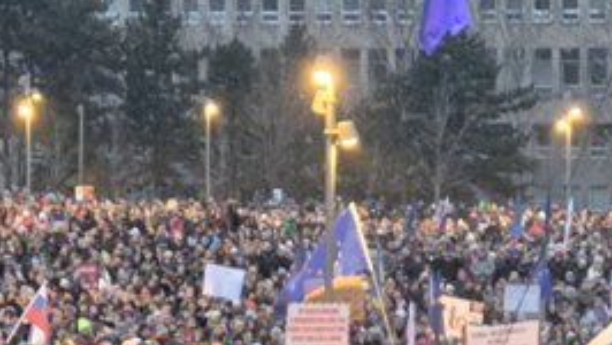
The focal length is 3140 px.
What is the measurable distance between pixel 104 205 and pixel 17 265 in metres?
13.1

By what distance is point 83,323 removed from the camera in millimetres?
46246

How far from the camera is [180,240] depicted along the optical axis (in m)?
64.6

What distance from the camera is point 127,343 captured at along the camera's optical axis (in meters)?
39.4

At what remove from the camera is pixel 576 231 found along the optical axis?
72427 millimetres

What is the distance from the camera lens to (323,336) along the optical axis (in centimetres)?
2961

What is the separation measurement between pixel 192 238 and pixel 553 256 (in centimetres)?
770

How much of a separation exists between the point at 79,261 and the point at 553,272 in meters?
10.4

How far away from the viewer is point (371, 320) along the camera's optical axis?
1874 inches

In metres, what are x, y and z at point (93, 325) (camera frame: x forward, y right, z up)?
(47.62, -3.24, -2.33)

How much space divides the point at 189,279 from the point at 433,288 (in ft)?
45.4

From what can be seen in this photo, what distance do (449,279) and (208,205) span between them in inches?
507

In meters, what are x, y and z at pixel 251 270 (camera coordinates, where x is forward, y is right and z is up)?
(60.88, -1.05, -1.90)

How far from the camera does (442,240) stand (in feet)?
219

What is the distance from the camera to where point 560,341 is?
49.6 m

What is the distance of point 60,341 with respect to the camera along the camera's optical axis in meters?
41.4

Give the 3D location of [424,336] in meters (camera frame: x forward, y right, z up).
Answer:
(46.03, 1.74, -2.41)

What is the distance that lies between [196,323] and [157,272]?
956 cm
